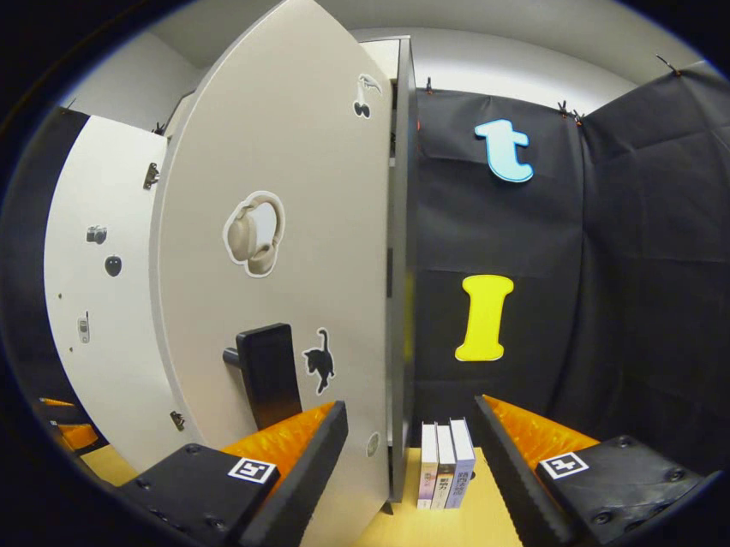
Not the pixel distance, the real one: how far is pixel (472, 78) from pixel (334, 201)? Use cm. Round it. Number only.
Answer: 101
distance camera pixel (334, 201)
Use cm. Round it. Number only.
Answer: 21
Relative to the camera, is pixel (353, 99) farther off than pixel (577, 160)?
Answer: No
